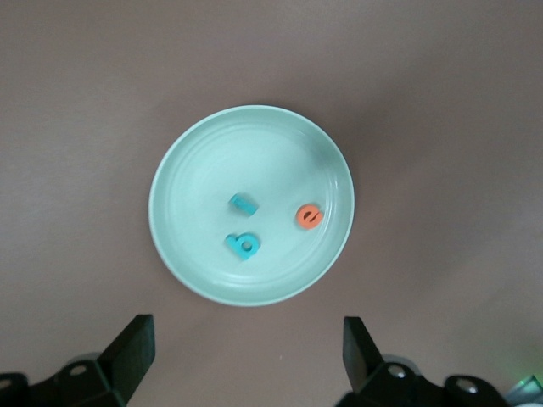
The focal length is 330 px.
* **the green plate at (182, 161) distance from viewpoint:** 0.305 m
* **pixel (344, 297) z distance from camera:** 0.387 m
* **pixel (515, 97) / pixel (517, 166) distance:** 0.081 m
